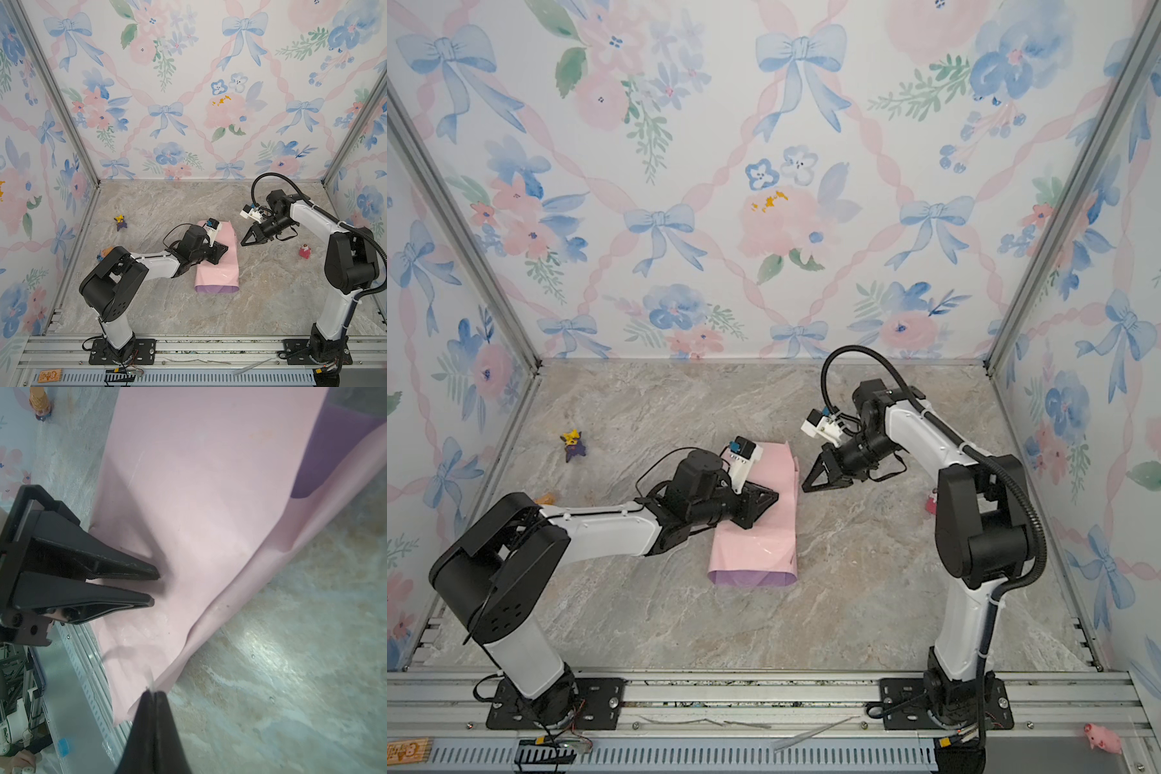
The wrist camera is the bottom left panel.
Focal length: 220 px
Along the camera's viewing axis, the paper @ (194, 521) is 10.8 cm out.
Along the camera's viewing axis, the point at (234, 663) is 20.6 cm out.
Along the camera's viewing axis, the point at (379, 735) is 15.3 cm out.
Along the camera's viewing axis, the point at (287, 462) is 7.8 cm out.
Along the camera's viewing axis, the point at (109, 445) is 14.6 cm out.
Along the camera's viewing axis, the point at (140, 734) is 6.9 cm out.
